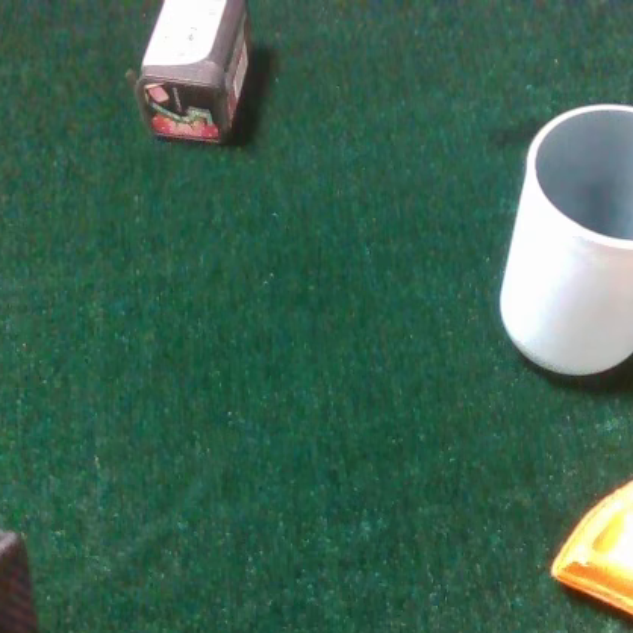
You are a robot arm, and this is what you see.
* **the white label located at (187,29) along-axis offset from fingertips:** 0.397 m
* **Vertical gripper aim correction toward the white label located at (187,29) (wrist cam):** up
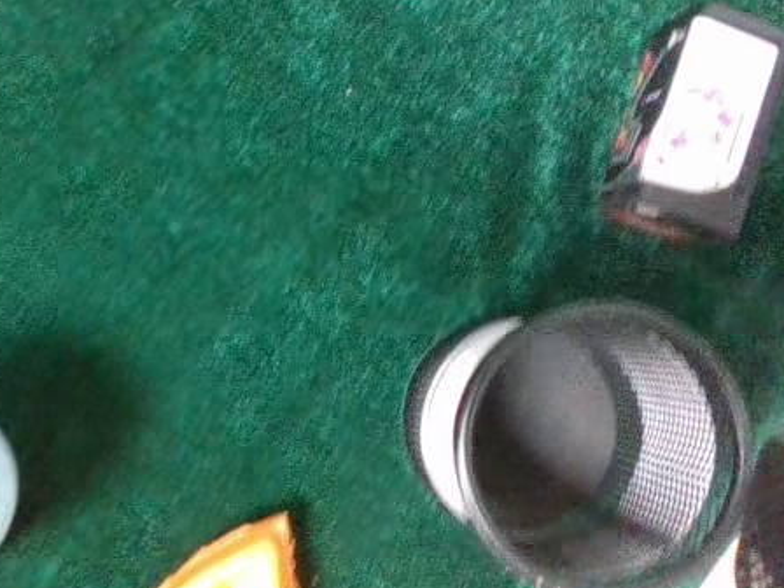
* **the white label located at (704,128) along-axis offset from fingertips:** 0.261 m
